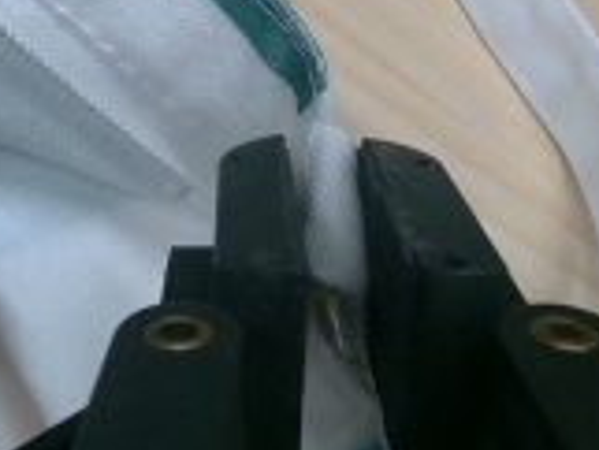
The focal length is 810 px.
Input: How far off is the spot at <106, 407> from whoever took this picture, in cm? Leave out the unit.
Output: 6.1
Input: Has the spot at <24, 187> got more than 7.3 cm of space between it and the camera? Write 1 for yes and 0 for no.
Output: 1
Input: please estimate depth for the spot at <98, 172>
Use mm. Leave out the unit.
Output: 108
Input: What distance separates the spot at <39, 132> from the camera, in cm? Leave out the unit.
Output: 10.1
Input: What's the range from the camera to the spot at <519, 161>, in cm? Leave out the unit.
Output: 20.2
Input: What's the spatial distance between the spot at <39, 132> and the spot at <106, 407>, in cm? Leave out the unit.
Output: 5.1
